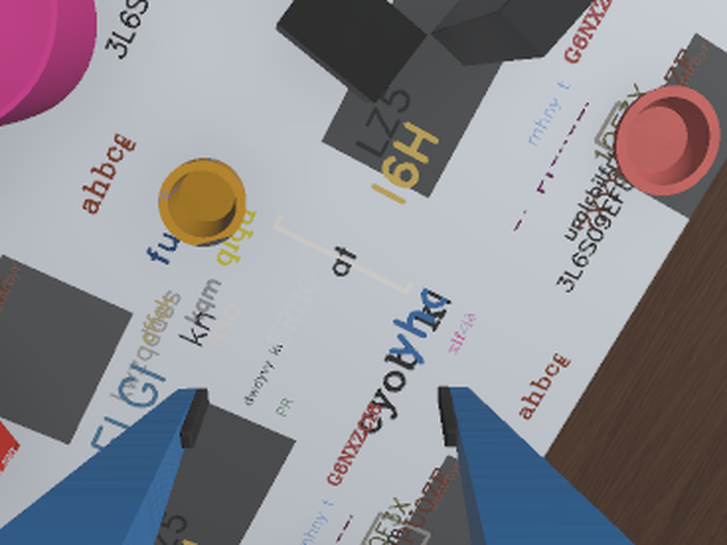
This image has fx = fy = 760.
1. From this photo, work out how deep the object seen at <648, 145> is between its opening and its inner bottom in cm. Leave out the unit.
1.1
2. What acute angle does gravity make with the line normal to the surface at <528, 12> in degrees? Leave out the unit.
0
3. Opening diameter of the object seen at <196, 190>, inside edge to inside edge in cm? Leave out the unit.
2.8
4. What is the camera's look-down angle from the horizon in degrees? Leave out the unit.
74
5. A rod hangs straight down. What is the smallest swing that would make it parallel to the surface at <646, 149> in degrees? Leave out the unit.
90
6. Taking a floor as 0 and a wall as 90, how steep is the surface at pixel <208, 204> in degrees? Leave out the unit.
0
